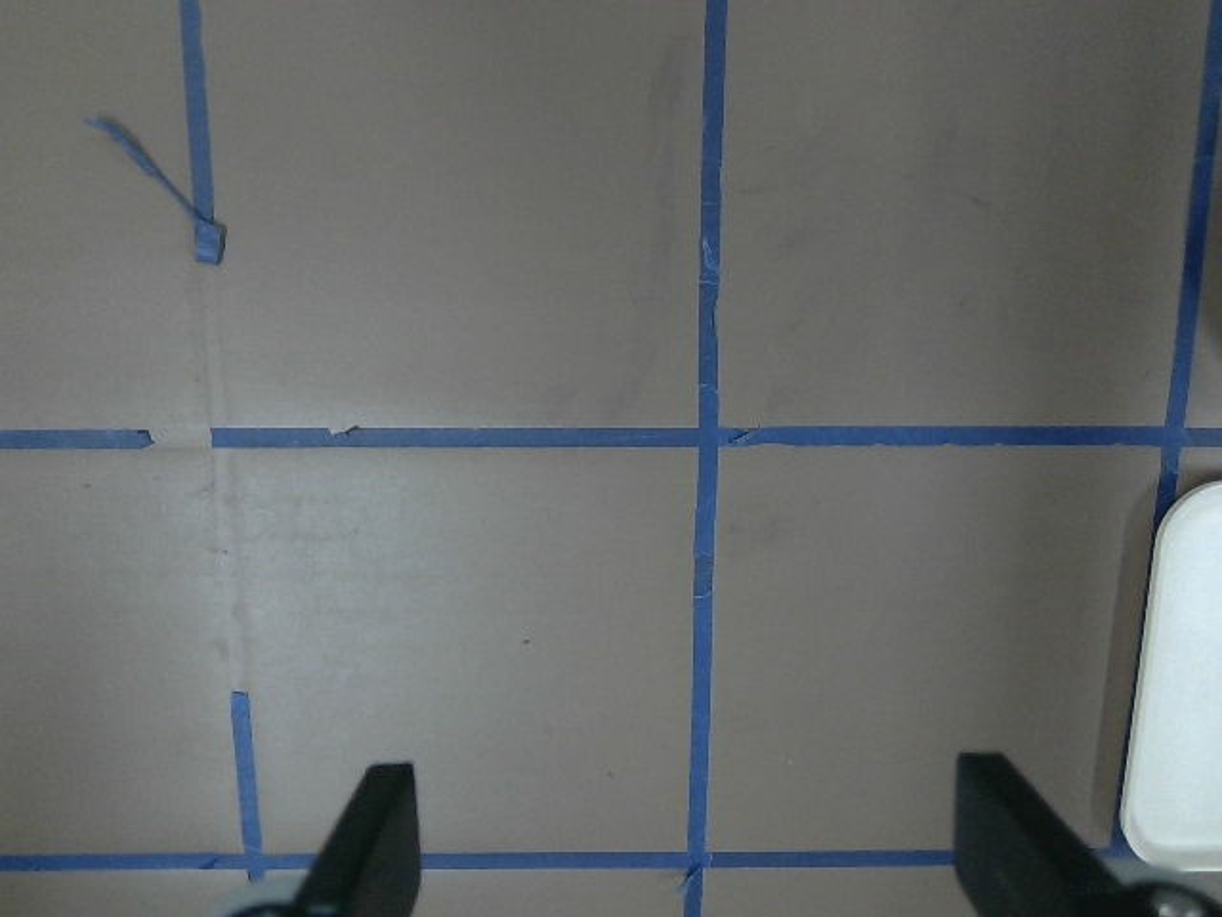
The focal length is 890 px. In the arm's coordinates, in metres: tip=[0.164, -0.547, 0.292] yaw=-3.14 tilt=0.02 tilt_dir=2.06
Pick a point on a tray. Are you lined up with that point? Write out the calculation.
Tray: at (1180, 688)
Spot straight below the gripper: (634, 496)
Gap right in the image: about 0.294 m
Gap up in the image: about -0.112 m
Image right, in the arm's axes = (cos(yaw), sin(yaw)) = (cos(-3.14), sin(-3.14)) = (-1.000, -0.002)
Image up, in the arm's axes = (-sin(yaw), cos(yaw)) = (0.002, -1.000)
Move = gap right * image right + gap up * image up = 0.294 * (-1.000, -0.002) + (-0.112) * (0.002, -1.000) = (-0.294, 0.111) m
New position = tip + move = (0.164, -0.547) + (-0.294, 0.111) = (-0.130, -0.436) m
Distance to move = sqrt((-0.294)^2 + 0.111^2) = 0.314 m
Lined up (within 0.02 m)? 0.314 >= 0.02, so no
